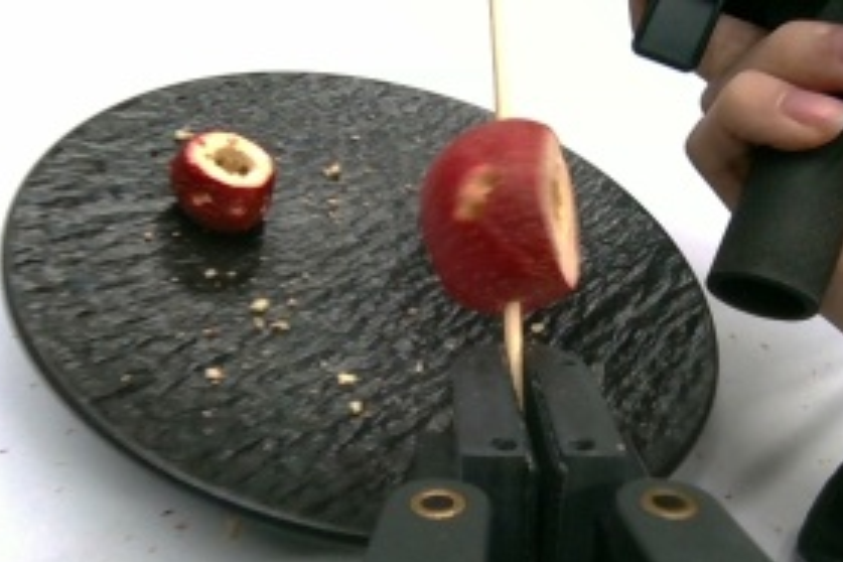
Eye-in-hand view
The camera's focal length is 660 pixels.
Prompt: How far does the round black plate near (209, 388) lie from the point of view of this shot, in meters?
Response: Estimated at 0.156m.

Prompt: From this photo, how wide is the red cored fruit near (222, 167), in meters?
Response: It's about 0.028m across.

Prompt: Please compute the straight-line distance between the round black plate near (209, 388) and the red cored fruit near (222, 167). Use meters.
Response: 0.082m

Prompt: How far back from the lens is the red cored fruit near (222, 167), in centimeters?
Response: Somewhere near 20.2cm.

